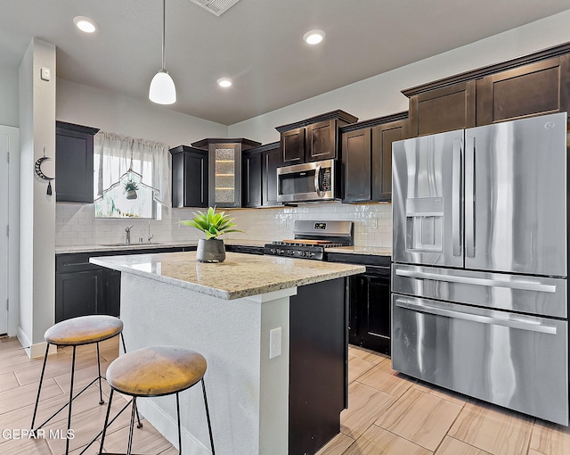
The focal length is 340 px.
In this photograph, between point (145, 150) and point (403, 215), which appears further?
point (145, 150)

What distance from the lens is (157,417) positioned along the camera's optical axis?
2.00 metres

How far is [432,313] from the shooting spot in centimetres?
246

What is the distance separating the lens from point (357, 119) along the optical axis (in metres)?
3.96

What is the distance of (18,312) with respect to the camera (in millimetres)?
3600

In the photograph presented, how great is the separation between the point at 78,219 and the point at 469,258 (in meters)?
4.13

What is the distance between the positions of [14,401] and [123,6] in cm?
293

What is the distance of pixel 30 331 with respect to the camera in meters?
3.09

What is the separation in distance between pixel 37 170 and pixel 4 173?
0.83 metres

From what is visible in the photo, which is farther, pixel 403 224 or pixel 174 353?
pixel 403 224

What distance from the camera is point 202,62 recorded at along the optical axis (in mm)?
3473

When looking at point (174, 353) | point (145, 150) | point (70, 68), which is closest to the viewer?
point (174, 353)

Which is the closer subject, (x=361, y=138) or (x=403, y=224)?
(x=403, y=224)

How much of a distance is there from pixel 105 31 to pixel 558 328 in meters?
4.00

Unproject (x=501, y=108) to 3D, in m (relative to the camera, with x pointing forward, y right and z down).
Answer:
(2.35, 1.51, -0.83)

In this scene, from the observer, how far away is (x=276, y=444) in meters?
1.46

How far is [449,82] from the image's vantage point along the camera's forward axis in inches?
101

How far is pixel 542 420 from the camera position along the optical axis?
210 centimetres

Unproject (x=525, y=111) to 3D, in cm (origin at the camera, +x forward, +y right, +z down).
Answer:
(226, 161, -78)

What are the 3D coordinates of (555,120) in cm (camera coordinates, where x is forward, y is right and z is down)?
(198, 159, -63)

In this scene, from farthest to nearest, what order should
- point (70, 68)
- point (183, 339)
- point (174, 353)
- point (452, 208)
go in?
point (70, 68)
point (452, 208)
point (183, 339)
point (174, 353)

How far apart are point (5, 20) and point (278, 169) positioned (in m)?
2.85

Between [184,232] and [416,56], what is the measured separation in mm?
3784
